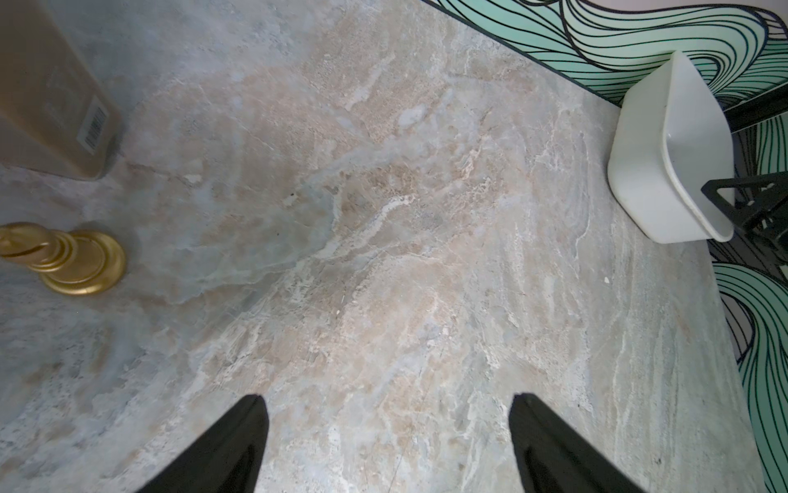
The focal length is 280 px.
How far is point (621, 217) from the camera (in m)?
0.365
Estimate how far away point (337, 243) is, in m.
0.193
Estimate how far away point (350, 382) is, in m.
0.179
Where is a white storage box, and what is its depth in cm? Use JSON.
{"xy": [656, 154], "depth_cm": 32.2}
